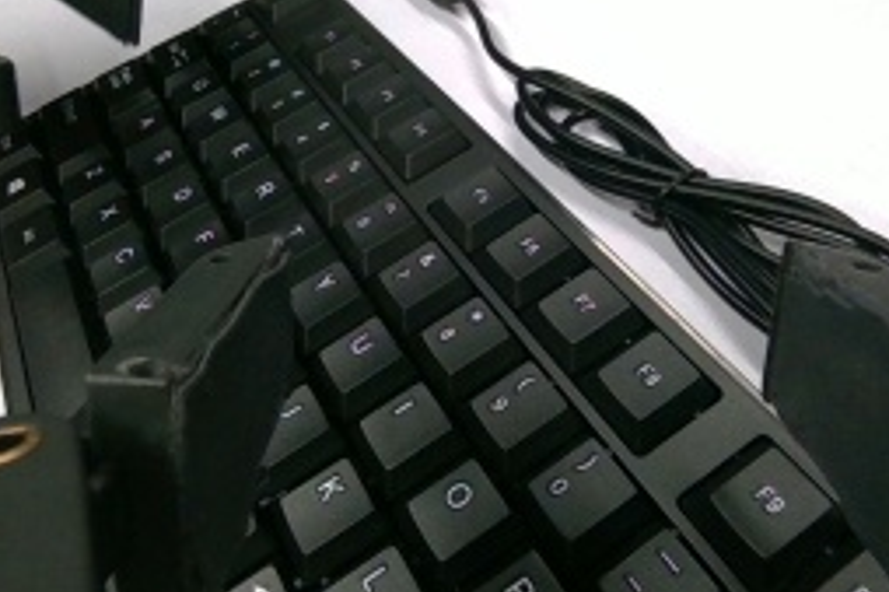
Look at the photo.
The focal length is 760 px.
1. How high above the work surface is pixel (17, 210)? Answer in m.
about 0.017 metres
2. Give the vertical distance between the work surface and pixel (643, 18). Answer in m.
about 0.000 metres
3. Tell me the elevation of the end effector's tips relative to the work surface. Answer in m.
about 0.057 metres
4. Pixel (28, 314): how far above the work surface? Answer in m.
about 0.016 metres
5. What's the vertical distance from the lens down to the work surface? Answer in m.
about 0.147 metres
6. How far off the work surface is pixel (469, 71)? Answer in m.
about 0.000 metres
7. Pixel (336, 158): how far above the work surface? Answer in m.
about 0.019 metres
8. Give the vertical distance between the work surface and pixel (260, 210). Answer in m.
about 0.019 metres
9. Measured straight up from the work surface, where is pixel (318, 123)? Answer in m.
about 0.020 metres
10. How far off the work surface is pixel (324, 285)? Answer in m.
about 0.020 metres
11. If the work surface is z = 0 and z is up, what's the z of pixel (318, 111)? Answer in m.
about 0.020 metres
